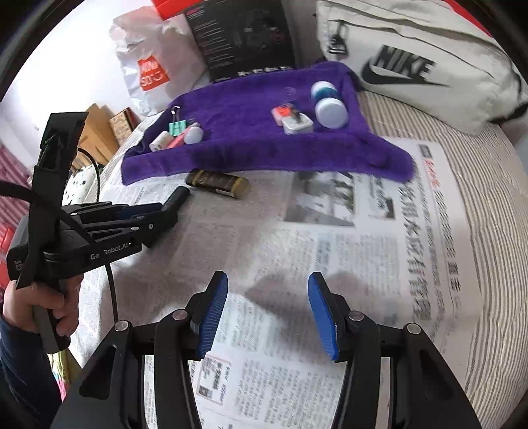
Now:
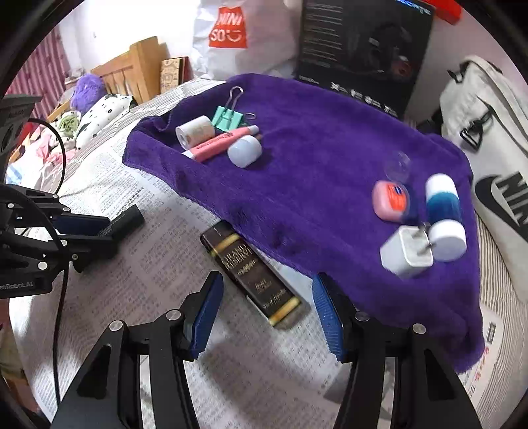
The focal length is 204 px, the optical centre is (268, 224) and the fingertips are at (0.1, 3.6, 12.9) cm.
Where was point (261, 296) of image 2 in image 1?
[222, 184]
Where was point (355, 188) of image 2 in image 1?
[264, 120]
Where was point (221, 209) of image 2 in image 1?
[191, 165]
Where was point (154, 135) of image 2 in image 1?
[138, 155]
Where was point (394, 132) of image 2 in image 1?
[283, 79]
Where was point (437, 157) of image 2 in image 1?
[319, 76]
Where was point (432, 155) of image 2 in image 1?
[315, 76]
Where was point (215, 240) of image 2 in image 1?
[192, 176]
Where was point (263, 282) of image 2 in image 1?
[221, 179]
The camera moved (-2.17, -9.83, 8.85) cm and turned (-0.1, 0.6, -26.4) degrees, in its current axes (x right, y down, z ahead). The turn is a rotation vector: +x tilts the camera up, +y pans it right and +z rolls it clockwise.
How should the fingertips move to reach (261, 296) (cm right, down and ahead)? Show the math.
Match in image 1: (222, 184)
Lens distortion: small
With the camera's turn undone = (222, 184) rotated by (0.1, -0.6, 26.4) degrees = (243, 167)
Shift in y = 167 − 296 = -129 px
Pixels from centre = 167 − 224 = -57 px
Depth = (focal length × move down − pixels from centre × move ahead) ÷ shift = (204 × (-9.83) − (-57) × 8.85) ÷ (-129) = (-2005.32 − (-504.45)) ÷ (-129) = -1500.87 ÷ (-129) = 11.6 cm
Right of the camera ≈ -0.4 cm
Down from the camera ≈ 4.3 cm
Offset = (right, down, depth) − fingertips = (-0.4, 4.3, 11.6) − (0.1, 3.6, 12.9) = (-0.5, 0.7, -1.3) cm
If I closed now, would that point be between the fingertips? yes
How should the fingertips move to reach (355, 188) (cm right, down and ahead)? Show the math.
Match in image 1: (264, 120)
Lens distortion: too large to triangulate
Depth by eye ≈ 16.4 cm
Right of the camera ≈ 7.6 cm
Down from the camera ≈ -3.2 cm
Offset = (right, down, depth) − fingertips = (7.6, -3.2, 16.4) − (0.1, 3.6, 12.9) = (7.5, -6.8, 3.5) cm
If I closed now, would that point be between the fingertips? no
